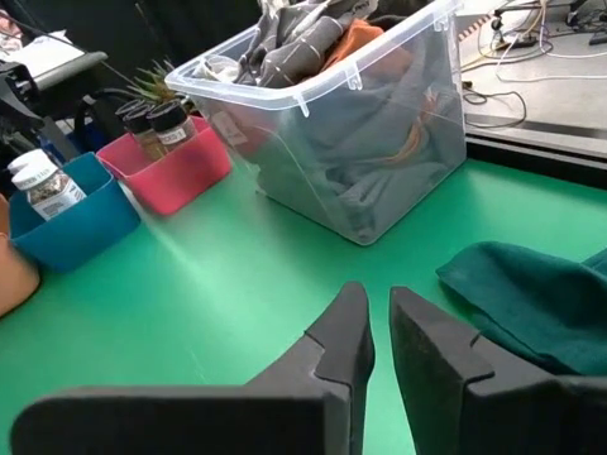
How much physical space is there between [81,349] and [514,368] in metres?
0.41

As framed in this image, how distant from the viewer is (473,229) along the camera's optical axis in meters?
0.31

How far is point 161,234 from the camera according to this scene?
1.658 feet

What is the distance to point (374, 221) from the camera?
1.095 feet

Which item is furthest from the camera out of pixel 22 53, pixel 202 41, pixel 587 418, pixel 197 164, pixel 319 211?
pixel 202 41

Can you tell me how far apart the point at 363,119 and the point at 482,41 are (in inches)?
126.72

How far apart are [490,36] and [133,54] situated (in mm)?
2435

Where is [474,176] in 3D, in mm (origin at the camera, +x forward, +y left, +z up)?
(360, -156, 47)

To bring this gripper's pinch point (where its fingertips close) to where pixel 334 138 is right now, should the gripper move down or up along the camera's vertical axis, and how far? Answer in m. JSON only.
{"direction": "up", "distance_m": 0.081}

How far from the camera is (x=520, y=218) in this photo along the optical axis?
300 millimetres

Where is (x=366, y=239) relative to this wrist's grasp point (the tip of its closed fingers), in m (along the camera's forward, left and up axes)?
(0.230, -0.032, 0.009)

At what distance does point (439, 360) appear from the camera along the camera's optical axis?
0.07 meters

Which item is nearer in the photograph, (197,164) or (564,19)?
(197,164)

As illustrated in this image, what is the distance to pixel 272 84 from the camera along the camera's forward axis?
1.063ft

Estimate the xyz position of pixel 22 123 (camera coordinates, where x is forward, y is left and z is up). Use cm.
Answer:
(51.1, 32.9, 12.3)

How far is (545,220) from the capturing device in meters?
0.29

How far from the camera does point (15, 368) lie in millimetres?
407

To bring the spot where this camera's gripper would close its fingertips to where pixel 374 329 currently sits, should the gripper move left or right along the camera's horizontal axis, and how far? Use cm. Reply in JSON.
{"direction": "right", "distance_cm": 2.9}

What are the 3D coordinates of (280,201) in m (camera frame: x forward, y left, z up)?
(0.445, 0.024, 0.028)

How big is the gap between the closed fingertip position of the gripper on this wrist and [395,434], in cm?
15.0

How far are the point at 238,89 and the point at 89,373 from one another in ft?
0.87

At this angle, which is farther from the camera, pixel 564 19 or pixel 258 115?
pixel 564 19

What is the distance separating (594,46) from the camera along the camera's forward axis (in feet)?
7.43

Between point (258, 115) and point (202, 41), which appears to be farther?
point (202, 41)

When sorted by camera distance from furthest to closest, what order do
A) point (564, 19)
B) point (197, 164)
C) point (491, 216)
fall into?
point (564, 19) > point (197, 164) > point (491, 216)

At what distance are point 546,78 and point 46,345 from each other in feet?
8.49

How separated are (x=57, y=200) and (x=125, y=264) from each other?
123 mm
